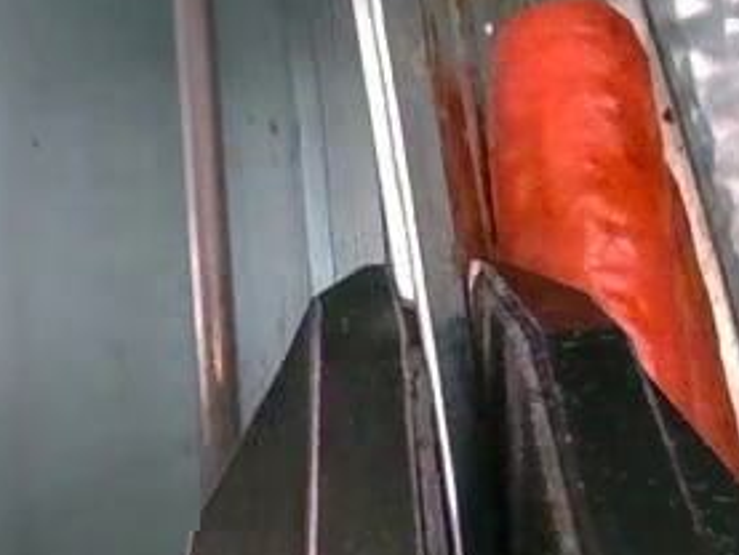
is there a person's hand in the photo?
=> no, there's no hand in view.
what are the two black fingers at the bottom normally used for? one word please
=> gripping
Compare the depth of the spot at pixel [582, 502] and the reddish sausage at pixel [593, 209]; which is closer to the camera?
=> The spot at pixel [582, 502] is nearer the lens.
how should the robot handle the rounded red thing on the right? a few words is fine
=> grip gently, don't squash it
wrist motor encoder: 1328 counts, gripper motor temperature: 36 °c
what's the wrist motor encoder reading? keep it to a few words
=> 1328 counts
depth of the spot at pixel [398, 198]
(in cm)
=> Roughly 9.0cm.
